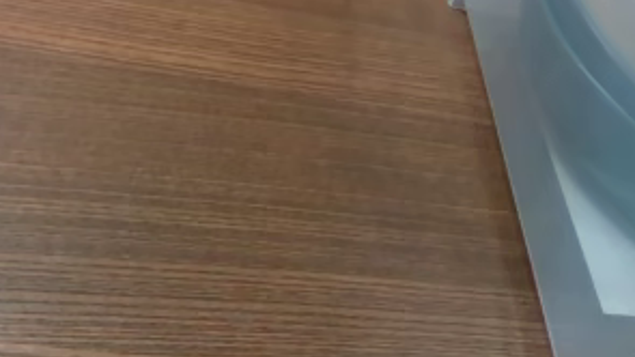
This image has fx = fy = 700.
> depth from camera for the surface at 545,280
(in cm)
25.5
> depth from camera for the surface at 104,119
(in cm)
25.1
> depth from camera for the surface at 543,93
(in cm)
27.1
